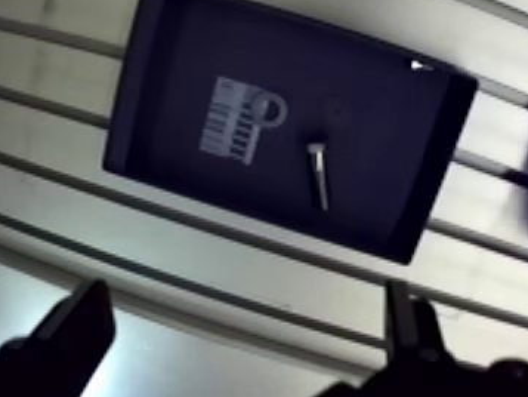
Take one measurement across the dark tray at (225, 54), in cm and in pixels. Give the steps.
Physical size ≈ 12.9 cm
Edge pixels: (254, 217), (314, 21)
Size in pixels = √((314 - 254)² + (217 - 21)²) = 205 px
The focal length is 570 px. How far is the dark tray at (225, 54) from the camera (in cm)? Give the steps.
Depth = focal length · physical size / size in pixels = 570 · 12.9 / 205 = 35.9 cm
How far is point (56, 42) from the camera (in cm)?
34.3
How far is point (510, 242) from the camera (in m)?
0.384
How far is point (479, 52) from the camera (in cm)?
34.1
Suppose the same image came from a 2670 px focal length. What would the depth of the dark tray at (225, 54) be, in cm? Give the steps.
Depth = focal length · physical size / size in pixels = 2670 · 12.9 / 205 = 168.0 cm
